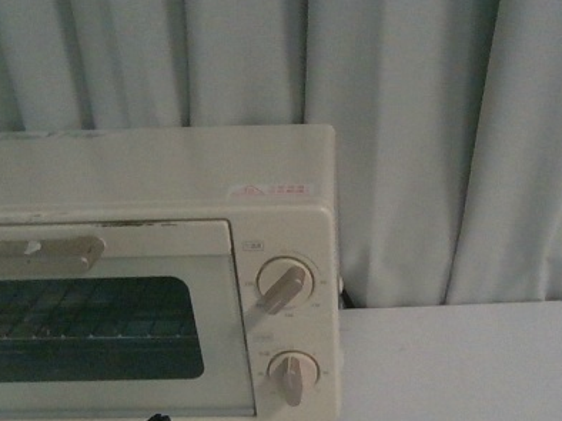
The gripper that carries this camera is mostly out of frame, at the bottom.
Query: By how much should the gripper move forward to bring its tips level with the handle near 54,257 in cm? Round it.
Result: around 22 cm
Query: Can you confirm the handle near 54,257 lies to the right of the end effector?
Result: no
